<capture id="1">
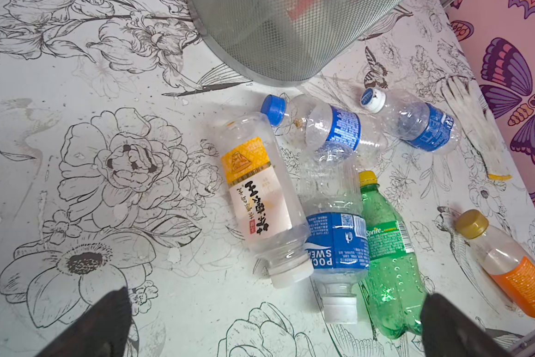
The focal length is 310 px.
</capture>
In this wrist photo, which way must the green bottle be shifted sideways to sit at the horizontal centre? Left
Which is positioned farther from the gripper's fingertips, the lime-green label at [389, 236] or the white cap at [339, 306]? The lime-green label
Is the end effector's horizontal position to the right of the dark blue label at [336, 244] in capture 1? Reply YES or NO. NO
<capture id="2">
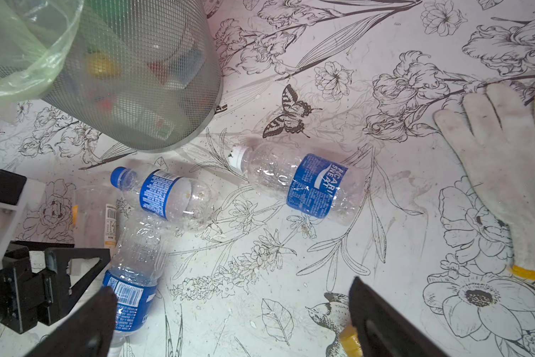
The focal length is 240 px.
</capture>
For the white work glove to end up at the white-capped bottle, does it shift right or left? Left
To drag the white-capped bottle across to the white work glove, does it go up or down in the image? Up
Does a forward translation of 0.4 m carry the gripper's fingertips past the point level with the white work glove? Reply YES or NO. YES
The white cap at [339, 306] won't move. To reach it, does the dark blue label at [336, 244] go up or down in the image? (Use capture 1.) Down
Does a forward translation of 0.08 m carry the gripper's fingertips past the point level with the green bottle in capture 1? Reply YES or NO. NO
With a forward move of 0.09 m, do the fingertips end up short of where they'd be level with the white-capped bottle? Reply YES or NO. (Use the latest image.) YES
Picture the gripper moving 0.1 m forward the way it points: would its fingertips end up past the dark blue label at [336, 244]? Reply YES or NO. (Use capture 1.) NO
